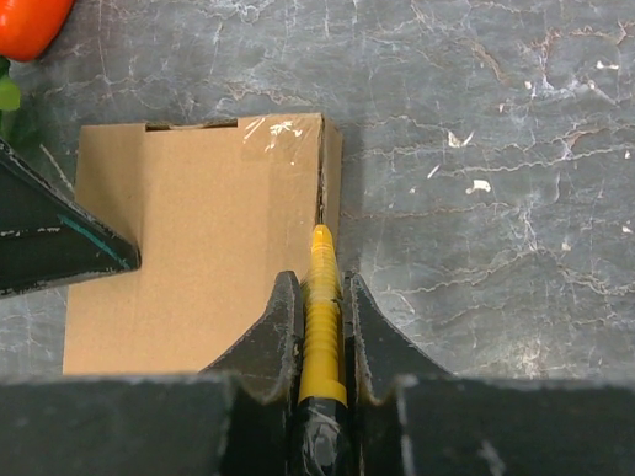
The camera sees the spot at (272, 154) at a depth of 22 centimeters.
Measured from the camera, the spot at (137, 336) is 23 centimeters away.
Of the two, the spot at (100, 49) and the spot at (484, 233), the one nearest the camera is the spot at (484, 233).
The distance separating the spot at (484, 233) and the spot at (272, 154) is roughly 10 centimeters.
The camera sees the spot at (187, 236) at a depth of 23 centimeters.
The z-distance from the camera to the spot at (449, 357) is 22 centimeters.
